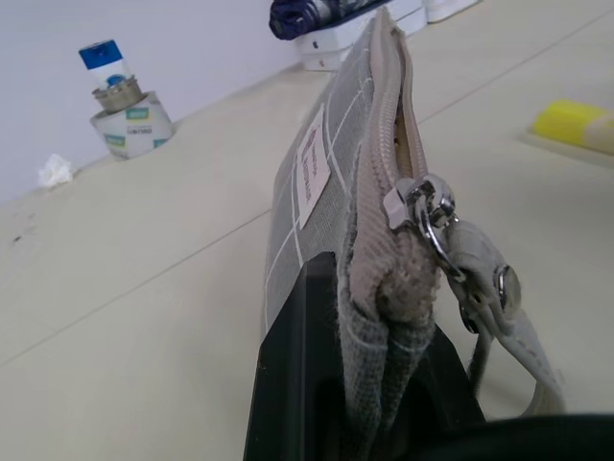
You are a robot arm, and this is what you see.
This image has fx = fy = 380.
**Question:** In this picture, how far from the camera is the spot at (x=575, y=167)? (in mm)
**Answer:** 202 mm

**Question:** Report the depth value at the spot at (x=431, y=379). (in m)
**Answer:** 0.062 m

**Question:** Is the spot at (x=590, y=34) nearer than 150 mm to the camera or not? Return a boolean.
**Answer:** false

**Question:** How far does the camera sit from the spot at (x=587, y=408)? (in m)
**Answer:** 0.108 m

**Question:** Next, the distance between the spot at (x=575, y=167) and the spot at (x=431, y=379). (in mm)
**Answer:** 197 mm

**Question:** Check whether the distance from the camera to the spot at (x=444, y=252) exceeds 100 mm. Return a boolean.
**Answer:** false

